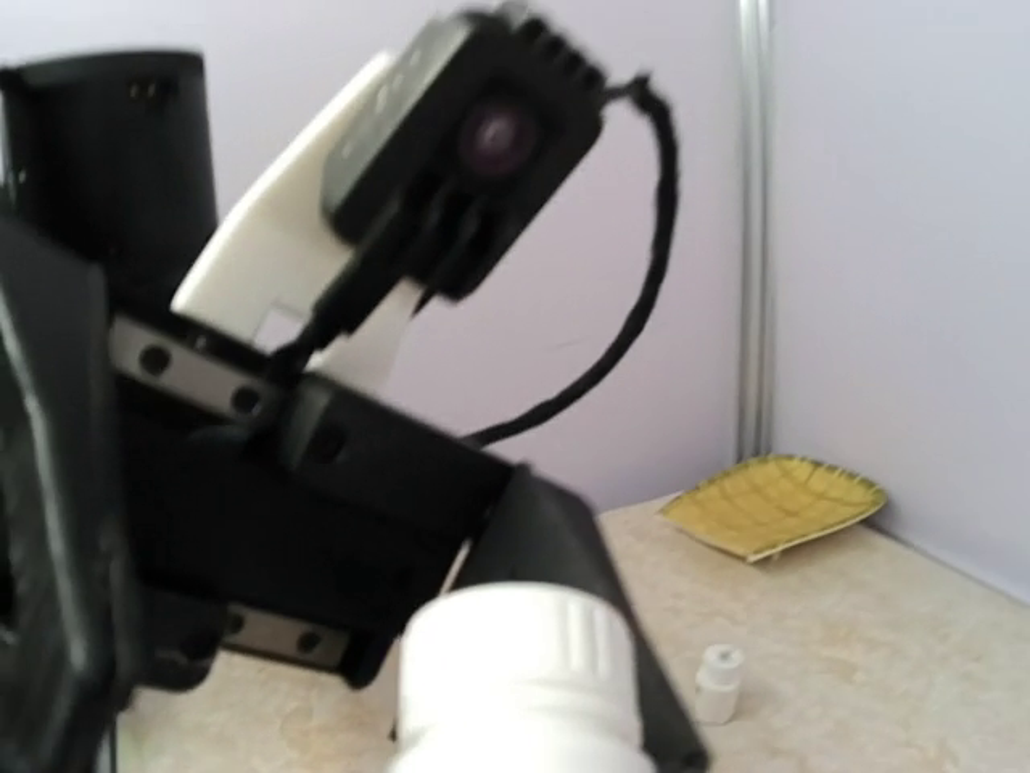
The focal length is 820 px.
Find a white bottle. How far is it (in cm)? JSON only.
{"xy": [517, 669], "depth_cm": 8.5}
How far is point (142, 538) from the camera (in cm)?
14.5
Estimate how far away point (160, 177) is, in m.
0.19
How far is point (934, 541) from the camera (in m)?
0.75
